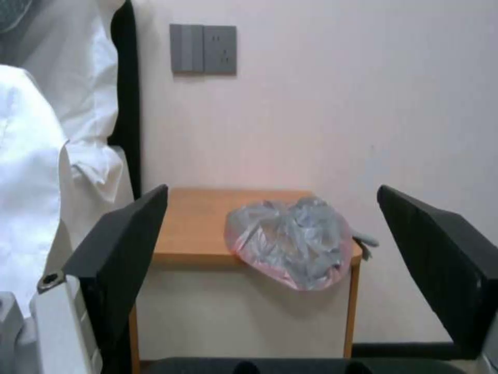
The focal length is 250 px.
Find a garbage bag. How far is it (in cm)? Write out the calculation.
Position in the image: (298, 243)
Endpoints: (230, 251), (352, 239)
Size in the image = √((352 - 230)² + (251 - 239)²) = 123 px
Actual size ≈ 20.7 cm
Depth = focal length × actual size / size in the image = 250 × 20.7 / 123 = 42.1 cm
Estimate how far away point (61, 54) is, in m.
0.484
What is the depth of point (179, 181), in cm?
73.0
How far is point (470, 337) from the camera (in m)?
0.069
